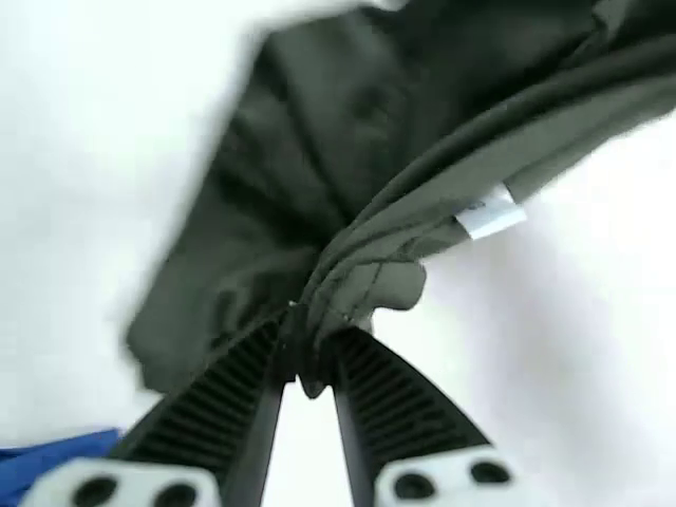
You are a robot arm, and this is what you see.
Tell me if the spot at pixel (82, 444) is nearer to the camera than 0.14 metres.
a: Yes b: No
b
Distance from camera to the spot at pixel (319, 364) minus distance to the spot at pixel (229, 387): what is it?
a: 0.01 metres b: 0.03 metres
b
In this image, is the spot at pixel (492, 356) over 0.14 metres away from the camera?
a: Yes b: No
a
Please tell me the depth of the spot at pixel (90, 326) as seen from the camera.
a: 0.40 metres b: 0.28 metres
b
The spot at pixel (319, 364) and the spot at pixel (90, 326): distance?
a: 0.21 metres b: 0.39 metres c: 0.11 metres d: 0.06 metres
a
Quick one: depth of the spot at pixel (597, 270)?
a: 0.15 metres b: 0.27 metres
b
